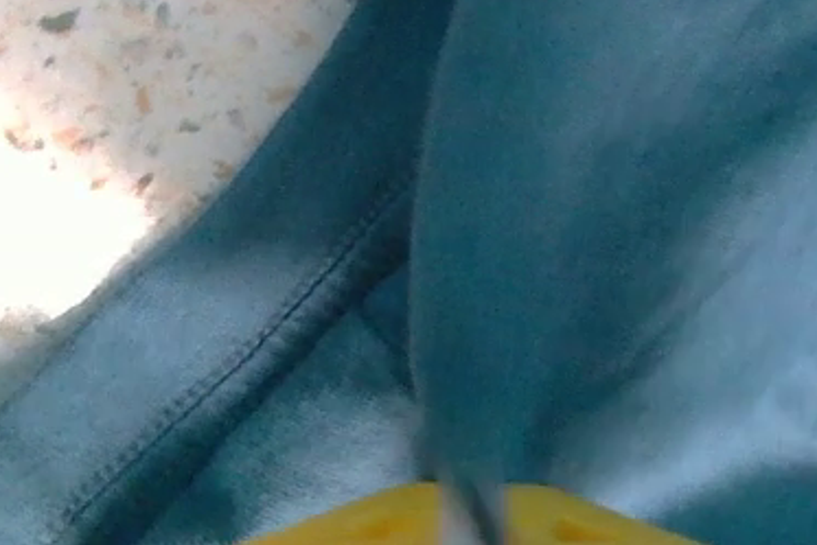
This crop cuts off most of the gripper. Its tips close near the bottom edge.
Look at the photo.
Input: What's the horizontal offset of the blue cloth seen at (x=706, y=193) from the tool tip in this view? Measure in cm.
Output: It comes to 3.0 cm right.
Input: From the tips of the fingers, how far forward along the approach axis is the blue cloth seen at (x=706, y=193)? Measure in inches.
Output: 1.4 in from the fingertips.
